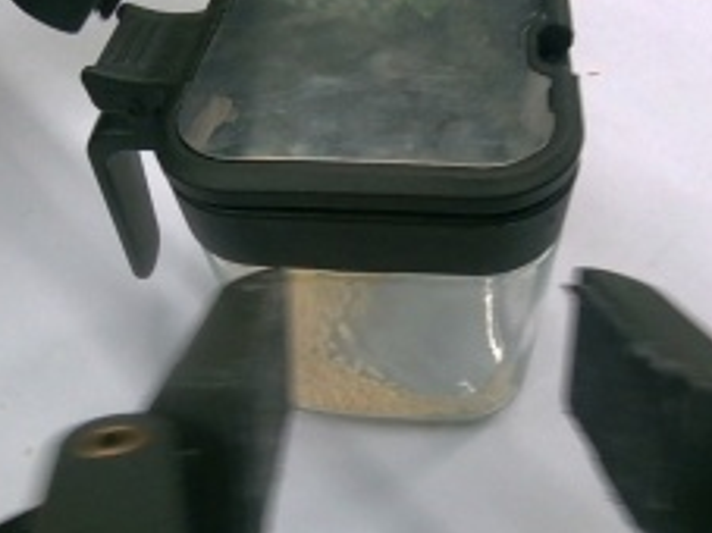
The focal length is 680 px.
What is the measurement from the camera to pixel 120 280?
0.21m

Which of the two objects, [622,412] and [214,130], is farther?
[214,130]

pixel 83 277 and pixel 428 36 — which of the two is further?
pixel 83 277

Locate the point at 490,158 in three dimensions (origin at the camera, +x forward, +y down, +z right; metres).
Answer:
(0.113, -0.018, 0.023)

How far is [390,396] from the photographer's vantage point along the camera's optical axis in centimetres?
16.6

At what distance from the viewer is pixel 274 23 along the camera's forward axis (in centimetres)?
14.3

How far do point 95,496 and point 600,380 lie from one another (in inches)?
2.43

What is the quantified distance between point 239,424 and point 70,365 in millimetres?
143

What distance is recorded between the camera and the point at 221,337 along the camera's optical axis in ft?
0.27

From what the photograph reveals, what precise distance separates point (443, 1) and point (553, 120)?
40mm

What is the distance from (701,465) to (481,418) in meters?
0.10

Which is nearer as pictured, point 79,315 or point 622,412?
point 622,412

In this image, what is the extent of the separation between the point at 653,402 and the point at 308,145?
0.233 feet

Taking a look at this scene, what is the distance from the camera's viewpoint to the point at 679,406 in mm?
71

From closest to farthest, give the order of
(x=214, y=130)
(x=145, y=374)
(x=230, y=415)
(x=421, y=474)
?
(x=230, y=415) → (x=214, y=130) → (x=421, y=474) → (x=145, y=374)

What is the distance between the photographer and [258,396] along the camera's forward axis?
0.253 ft

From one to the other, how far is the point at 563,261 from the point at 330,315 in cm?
9.0

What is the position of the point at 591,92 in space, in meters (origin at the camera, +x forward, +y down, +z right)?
(0.248, -0.064, 0.086)

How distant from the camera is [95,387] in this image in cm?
19.1

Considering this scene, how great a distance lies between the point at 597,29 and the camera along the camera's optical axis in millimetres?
272

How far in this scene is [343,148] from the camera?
0.12m

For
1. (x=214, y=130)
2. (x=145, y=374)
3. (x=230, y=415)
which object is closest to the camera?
(x=230, y=415)

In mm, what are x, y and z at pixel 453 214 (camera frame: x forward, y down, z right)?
(114, -9, 16)
